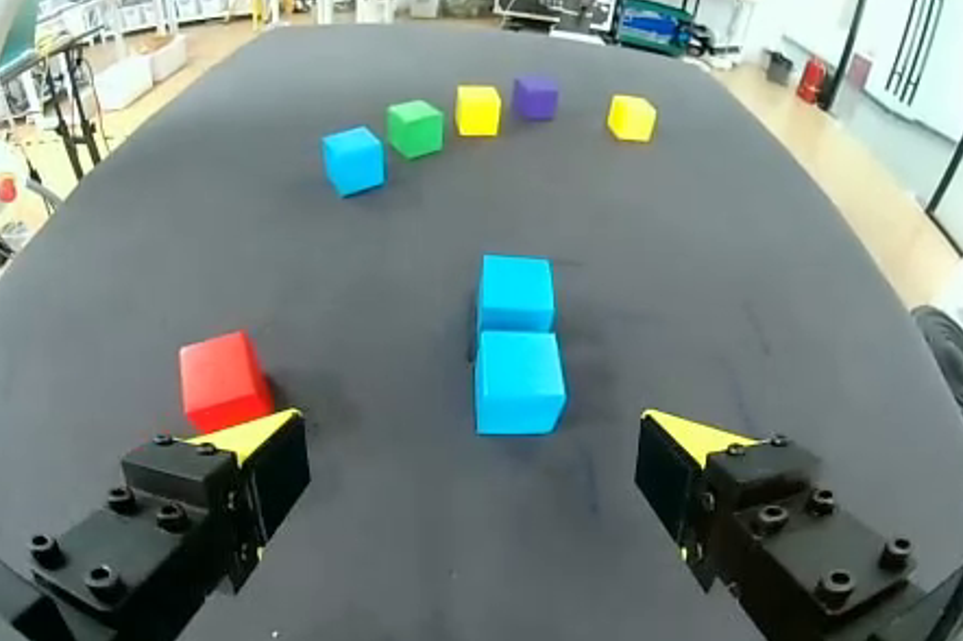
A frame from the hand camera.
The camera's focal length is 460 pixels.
After rotating the image 180 degrees, is the red cube at pixel x=225, y=391 on the left or right of the blue cube at pixel x=521, y=391? Right
Tallying items from right to left across the image, does the red cube at pixel x=225, y=391 get tallied before the green cube at pixel x=415, y=121? No
Suppose the frame were flipped horizontally; would the green cube at pixel x=415, y=121 then be rightward of the yellow cube at pixel x=632, y=118? Yes
Which side should I shove the yellow cube at pixel x=632, y=118 from, left or right, so it slides out of the frame across the closer side edge? Left
If the arm drove the camera straight at either of the yellow cube at pixel x=632, y=118 or the blue cube at pixel x=521, y=391 at the same speed, which would leave more time to stop before impact? The yellow cube
